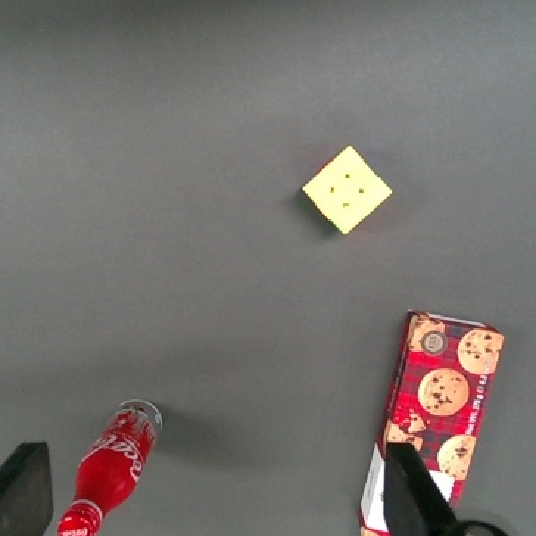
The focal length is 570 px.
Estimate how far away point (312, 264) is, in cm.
56.6
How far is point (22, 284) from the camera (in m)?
0.579
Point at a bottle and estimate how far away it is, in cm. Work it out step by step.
Pixel: (111, 467)
Edge pixels: (83, 458), (131, 490)
Size in pixels = sqrt((131 - 83)^2 + (490 - 458)^2) = 58 px
Actual size ≈ 5.0 cm
Depth = focal length * actual size / size in pixels = 570 * 5.0 / 58 = 49.1 cm
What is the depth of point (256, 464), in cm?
60.0
